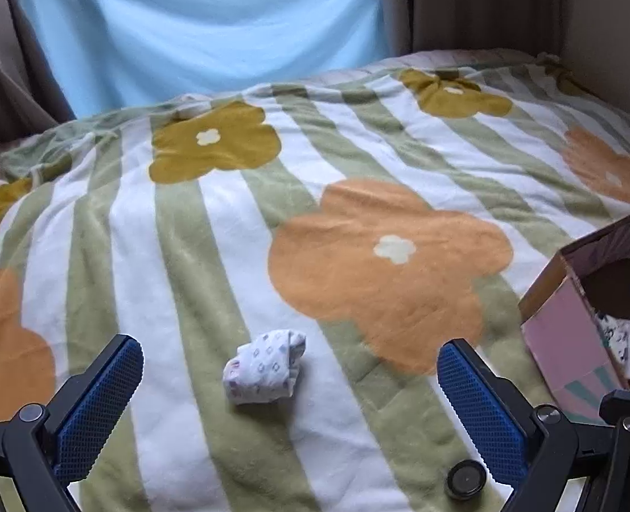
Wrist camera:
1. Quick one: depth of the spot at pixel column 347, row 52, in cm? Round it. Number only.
103
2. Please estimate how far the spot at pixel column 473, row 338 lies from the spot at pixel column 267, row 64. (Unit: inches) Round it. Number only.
39
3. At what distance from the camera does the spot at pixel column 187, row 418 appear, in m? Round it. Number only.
0.28
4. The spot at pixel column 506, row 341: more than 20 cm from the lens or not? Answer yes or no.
yes
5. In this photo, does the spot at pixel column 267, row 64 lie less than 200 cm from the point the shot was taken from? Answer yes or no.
yes
